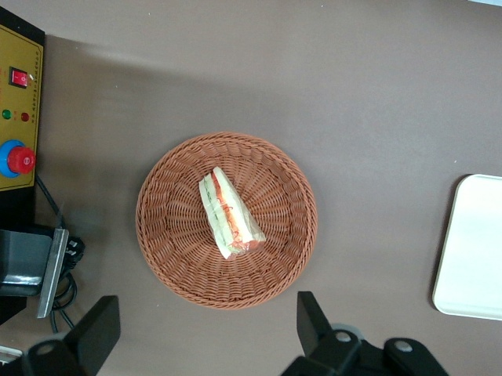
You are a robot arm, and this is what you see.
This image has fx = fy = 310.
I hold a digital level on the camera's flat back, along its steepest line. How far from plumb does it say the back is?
83 degrees
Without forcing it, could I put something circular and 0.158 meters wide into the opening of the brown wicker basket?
yes
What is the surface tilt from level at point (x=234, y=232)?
43 degrees
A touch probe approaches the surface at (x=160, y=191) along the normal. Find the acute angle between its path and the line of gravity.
59 degrees
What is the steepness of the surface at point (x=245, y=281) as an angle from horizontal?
48 degrees
